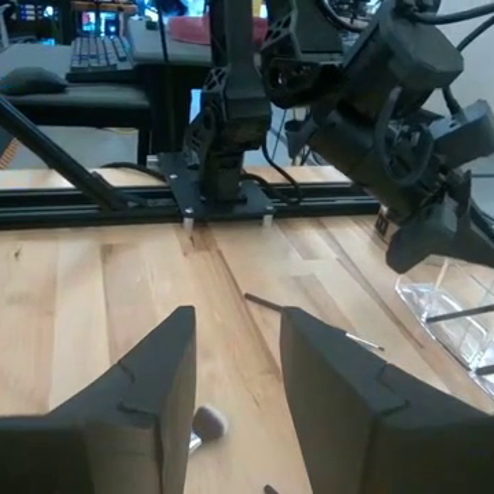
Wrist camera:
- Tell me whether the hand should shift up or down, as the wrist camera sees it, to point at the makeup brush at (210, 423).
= down
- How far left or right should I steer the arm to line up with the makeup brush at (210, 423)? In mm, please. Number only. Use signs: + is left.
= 3
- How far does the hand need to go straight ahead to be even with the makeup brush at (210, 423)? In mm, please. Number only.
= 155
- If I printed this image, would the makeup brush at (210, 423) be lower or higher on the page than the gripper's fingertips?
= lower
